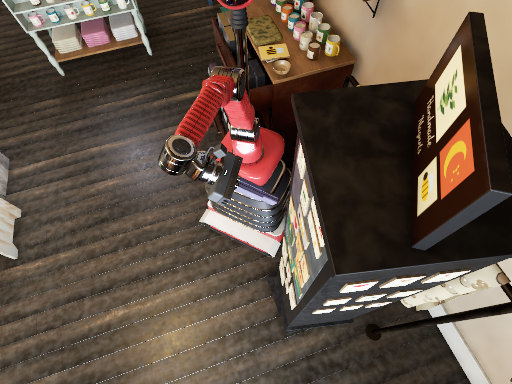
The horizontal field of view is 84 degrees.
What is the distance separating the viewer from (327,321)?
1456mm

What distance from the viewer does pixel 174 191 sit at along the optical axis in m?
2.388

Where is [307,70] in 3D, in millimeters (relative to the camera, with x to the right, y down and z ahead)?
(317, -747, 1760)

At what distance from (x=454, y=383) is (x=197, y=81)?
3.209 metres

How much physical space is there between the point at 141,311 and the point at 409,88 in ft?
6.621

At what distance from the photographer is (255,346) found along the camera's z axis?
1.815 m

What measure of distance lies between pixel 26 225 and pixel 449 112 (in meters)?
2.845

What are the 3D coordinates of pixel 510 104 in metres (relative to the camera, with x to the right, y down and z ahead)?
(0.922, -0.317, 1.038)

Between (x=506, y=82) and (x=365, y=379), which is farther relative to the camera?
(x=365, y=379)

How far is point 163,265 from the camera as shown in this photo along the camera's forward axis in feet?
6.848

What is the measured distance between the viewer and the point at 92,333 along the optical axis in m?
1.883

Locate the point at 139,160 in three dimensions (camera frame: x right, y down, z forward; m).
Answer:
(-1.040, -0.281, 2.555)

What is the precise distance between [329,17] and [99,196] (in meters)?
2.246

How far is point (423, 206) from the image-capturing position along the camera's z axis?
403 mm

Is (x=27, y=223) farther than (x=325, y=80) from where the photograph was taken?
Yes

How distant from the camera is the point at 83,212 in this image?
7.613 feet

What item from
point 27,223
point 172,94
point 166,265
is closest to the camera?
point 166,265

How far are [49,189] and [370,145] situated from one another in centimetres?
275.4

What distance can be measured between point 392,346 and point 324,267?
5.475 ft

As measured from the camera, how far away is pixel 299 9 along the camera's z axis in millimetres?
2044

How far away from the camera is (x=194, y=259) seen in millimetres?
2101

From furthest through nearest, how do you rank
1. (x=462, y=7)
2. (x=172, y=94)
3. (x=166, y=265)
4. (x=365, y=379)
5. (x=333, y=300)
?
(x=172, y=94) > (x=166, y=265) > (x=365, y=379) > (x=462, y=7) > (x=333, y=300)

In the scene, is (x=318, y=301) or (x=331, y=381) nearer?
(x=318, y=301)
